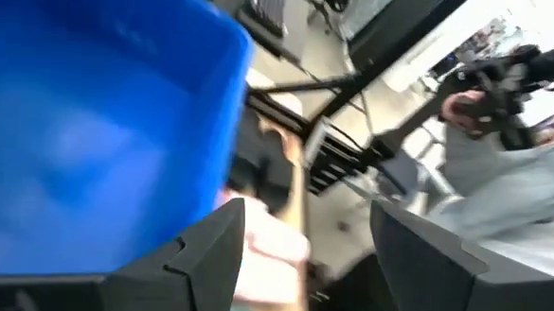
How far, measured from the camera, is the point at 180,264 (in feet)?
0.20

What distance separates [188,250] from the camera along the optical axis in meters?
0.07

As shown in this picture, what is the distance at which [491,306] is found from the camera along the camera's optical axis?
5.3cm

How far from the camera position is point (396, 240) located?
85mm

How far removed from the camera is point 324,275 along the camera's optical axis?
62.3 cm

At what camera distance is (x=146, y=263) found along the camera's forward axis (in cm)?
6.1

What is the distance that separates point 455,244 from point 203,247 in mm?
58

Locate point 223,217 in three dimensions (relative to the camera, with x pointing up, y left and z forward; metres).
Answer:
(-0.018, 0.015, 0.086)

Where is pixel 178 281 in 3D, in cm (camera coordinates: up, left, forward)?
(-2.3, 1.8, 5.5)

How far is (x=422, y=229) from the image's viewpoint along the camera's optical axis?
0.08m

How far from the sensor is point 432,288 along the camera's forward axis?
0.07 meters

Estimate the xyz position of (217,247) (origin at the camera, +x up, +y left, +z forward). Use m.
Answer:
(-0.022, 0.014, 0.073)

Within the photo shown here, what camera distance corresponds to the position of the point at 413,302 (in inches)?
3.08
